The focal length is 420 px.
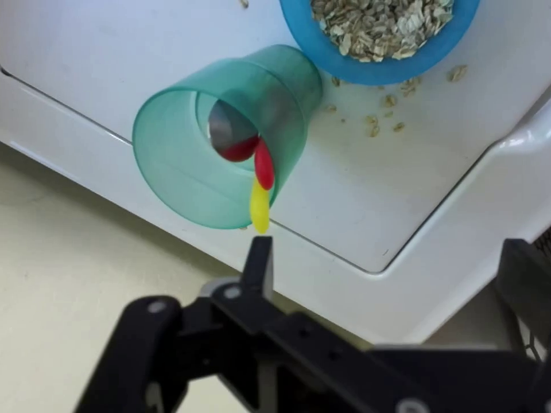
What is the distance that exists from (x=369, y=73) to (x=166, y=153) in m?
0.14

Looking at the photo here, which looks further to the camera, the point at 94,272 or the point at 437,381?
the point at 94,272

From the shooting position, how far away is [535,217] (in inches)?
13.06

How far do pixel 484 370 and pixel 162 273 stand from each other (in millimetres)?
474

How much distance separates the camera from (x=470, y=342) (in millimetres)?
642

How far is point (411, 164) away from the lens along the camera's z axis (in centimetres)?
34.3

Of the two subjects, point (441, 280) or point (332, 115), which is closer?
point (332, 115)

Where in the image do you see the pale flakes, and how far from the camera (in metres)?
(387, 28), 0.281 metres

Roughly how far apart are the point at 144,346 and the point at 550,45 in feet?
1.01

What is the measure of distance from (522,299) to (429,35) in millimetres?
195

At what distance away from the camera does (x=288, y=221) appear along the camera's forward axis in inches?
16.41

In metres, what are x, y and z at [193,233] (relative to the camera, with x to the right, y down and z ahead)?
(-0.089, 0.029, 0.469)

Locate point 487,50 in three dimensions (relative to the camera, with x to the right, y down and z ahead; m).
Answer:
(0.147, -0.108, 0.283)

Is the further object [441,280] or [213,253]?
[213,253]

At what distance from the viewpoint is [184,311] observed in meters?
0.12

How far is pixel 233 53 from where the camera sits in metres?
0.34

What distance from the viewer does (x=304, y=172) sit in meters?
0.38

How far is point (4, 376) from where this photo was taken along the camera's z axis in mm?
383
